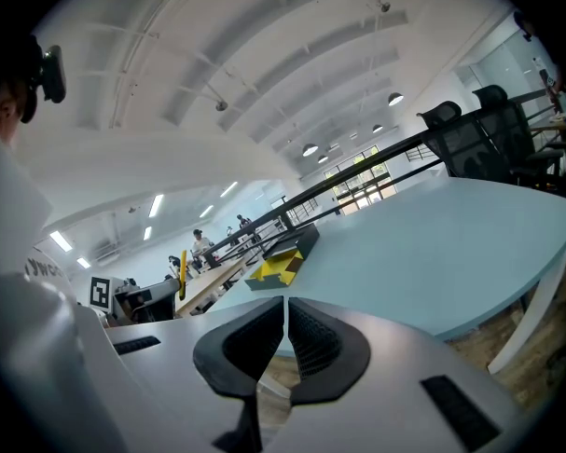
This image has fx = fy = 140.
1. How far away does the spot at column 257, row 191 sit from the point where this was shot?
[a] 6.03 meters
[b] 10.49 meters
[a]
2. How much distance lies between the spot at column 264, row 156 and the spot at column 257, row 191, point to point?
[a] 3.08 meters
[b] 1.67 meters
[b]
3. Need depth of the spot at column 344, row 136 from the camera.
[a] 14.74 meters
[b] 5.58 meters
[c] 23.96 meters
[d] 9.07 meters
[b]
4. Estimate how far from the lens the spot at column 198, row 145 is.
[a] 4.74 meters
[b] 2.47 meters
[b]
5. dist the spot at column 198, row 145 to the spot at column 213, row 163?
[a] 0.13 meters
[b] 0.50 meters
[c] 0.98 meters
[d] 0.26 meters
[b]
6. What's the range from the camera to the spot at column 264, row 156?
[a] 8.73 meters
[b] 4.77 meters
[b]
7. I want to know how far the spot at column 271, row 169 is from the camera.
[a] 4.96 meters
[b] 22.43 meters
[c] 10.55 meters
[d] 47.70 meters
[a]
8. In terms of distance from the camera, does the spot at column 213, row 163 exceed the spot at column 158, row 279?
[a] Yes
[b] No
[b]
